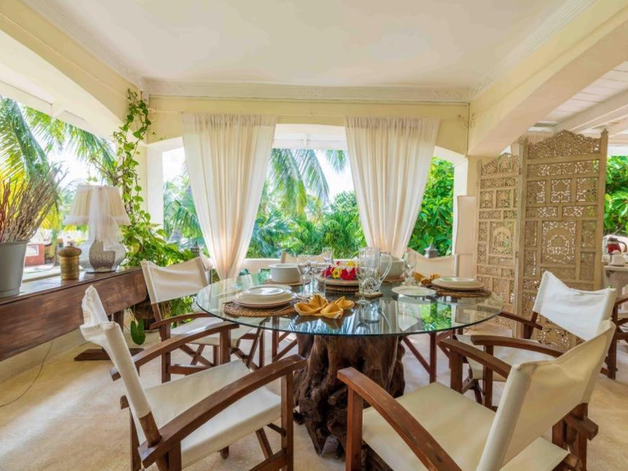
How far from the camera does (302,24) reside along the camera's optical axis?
8.39ft

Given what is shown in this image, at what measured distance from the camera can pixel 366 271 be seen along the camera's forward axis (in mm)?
1570

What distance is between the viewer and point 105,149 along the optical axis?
487 cm

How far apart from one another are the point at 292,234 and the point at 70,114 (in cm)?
392

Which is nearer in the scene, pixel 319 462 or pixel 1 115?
pixel 319 462

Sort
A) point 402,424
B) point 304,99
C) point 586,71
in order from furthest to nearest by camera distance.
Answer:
1. point 304,99
2. point 586,71
3. point 402,424

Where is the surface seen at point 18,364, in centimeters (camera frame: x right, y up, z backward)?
(-213, -94, -250)

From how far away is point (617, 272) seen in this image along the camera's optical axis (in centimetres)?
265

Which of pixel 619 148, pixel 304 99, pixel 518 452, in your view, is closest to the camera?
pixel 518 452

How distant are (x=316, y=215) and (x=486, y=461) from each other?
21.3 ft

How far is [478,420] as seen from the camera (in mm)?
1103

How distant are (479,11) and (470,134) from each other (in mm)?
1617

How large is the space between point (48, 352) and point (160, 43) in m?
2.72

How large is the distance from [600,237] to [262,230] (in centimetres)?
543

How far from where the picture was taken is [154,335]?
3.33m

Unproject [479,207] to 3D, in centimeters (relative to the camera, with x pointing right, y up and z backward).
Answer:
(174, 29, -334)

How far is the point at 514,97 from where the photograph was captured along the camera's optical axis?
289 centimetres

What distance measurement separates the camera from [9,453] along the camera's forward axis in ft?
5.59

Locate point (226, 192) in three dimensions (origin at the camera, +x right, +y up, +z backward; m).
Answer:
(-0.99, 0.50, -3.82)

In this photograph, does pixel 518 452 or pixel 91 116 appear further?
pixel 91 116

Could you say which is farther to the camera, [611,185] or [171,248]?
[611,185]

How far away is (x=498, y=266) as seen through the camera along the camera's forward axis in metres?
3.19

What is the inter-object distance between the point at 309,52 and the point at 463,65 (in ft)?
4.85
